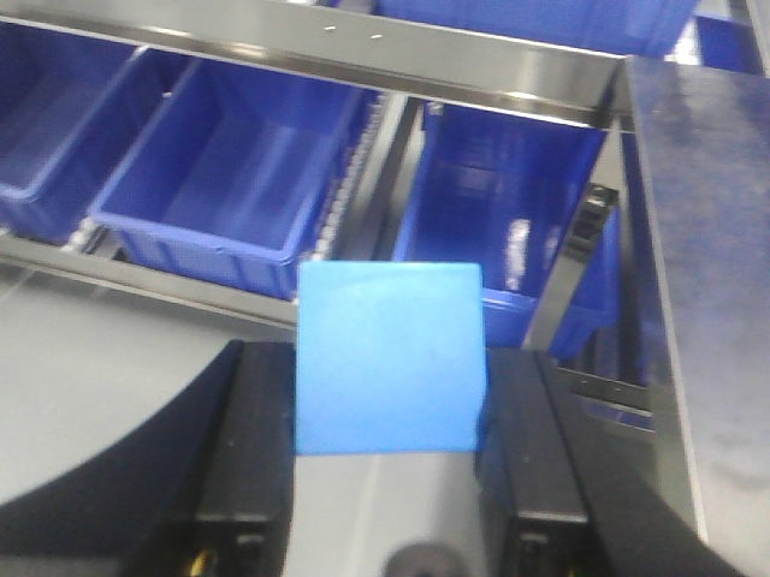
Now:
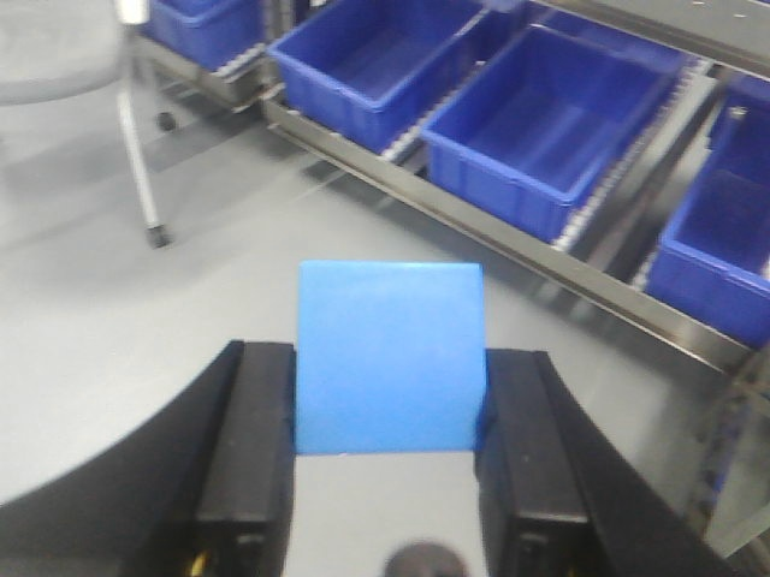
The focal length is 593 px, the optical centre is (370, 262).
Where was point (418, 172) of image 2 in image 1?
[115, 257]
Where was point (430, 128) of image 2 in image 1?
[102, 209]
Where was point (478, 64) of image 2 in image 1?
[164, 97]
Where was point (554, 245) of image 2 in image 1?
[295, 300]
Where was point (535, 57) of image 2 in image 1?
[222, 83]
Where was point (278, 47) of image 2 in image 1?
out of view
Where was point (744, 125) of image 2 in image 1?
[444, 118]
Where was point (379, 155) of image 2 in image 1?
[63, 246]
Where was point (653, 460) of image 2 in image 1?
[459, 491]
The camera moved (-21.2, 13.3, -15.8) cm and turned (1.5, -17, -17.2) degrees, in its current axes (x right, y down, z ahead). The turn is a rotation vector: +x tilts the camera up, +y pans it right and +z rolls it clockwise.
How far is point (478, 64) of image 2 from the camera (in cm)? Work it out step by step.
In image 1: (164, 97)
Lens distortion: small
With the camera's turn undone = (164, 97) rotated by (-1.5, 17, 17.2) degrees = (398, 95)
Parallax in x = 398 − 478 = -80 px
Pixels from centre = 398 − 370 = 28 px
Depth = (focal length × move right − pixels from centre × move ahead) ÷ parallax = (593 × (-21.2) − 28 × (-15.8)) ÷ (-80) = (-12571.6 − (-442.4)) ÷ (-80) = -12129.2 ÷ (-80) = 151.6 cm
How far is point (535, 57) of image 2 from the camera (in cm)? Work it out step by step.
In image 1: (222, 83)
Lens distortion: small
With the camera's turn undone = (222, 83) rotated by (-1.5, 17, 17.2) degrees = (454, 94)
Parallax in x = 454 − 535 = -81 px
Pixels from centre = 454 − 370 = 84 px
Depth = (focal length × move right − pixels from centre × move ahead) ÷ parallax = (593 × (-21.2) − 84 × (-15.8)) ÷ (-81) = (-12571.6 − (-1327.2)) ÷ (-81) = -11244.4 ÷ (-81) = 138.8 cm
